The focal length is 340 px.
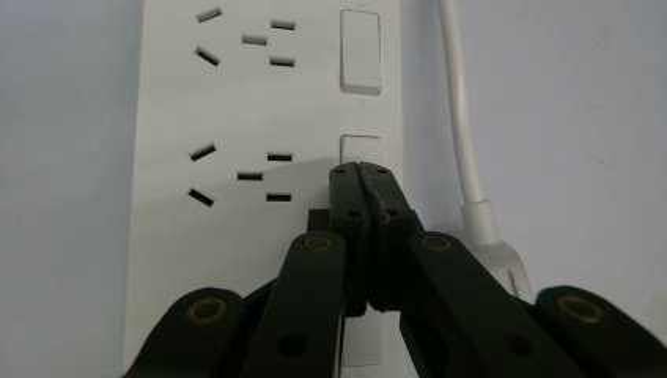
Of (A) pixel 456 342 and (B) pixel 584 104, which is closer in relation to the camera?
(A) pixel 456 342

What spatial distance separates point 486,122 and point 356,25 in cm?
7.5

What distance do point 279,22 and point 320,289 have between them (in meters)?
0.090

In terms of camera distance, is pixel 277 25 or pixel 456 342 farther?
pixel 277 25

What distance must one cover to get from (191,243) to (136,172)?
0.026 metres

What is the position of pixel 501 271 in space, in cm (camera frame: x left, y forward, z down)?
(-5.5, 11.1, 2.7)

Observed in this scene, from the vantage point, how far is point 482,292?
0.197 ft

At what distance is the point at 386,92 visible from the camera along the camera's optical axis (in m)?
0.117

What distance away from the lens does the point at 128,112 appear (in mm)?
122

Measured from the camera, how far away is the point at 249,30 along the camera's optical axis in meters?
0.110

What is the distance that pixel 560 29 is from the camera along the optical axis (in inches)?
6.53

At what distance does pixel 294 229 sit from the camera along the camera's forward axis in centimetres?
10.7

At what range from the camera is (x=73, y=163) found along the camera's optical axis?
11.7cm

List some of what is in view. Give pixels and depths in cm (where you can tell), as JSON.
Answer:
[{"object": "white cord", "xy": [463, 118]}, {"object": "rocker switch", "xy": [359, 145], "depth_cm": 11.3}, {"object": "power strip", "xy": [238, 111], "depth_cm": 10.7}]

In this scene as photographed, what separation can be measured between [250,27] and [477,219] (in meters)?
0.101

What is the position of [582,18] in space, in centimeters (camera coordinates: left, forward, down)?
(-12.4, 16.9, -8.5)

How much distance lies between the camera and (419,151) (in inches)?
5.66

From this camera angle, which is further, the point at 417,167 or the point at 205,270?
the point at 417,167
